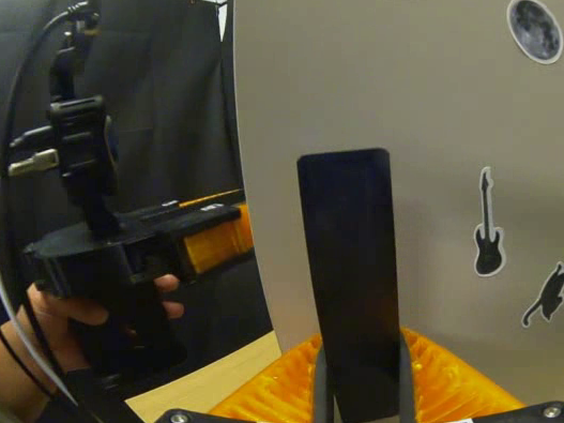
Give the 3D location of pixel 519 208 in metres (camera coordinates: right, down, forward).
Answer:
(0.092, 0.001, 0.110)

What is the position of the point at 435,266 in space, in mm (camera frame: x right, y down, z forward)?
(62, 27, 129)

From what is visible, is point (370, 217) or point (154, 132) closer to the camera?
point (370, 217)

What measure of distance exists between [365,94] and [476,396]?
126 millimetres

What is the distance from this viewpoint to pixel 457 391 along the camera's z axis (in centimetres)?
8.5

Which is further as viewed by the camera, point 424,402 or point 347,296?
point 347,296

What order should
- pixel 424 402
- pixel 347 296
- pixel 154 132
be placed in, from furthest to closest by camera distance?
pixel 154 132, pixel 347 296, pixel 424 402

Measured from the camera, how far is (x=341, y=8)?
0.110m

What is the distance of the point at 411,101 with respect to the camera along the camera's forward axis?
0.371 feet

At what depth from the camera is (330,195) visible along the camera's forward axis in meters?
0.110

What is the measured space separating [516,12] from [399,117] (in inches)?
2.74

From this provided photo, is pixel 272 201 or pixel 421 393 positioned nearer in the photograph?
pixel 421 393

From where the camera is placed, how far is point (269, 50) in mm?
122

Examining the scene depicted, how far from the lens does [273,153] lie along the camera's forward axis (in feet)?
0.438

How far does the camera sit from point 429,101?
0.363 feet

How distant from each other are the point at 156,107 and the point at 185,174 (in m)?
0.254

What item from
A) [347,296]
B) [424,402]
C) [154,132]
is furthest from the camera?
[154,132]

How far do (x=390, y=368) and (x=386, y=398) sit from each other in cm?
2.1

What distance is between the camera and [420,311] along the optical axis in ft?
0.451

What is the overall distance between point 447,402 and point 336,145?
0.110m

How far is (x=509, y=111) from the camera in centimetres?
10.0

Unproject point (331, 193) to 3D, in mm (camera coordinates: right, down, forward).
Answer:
(16, -7, 110)
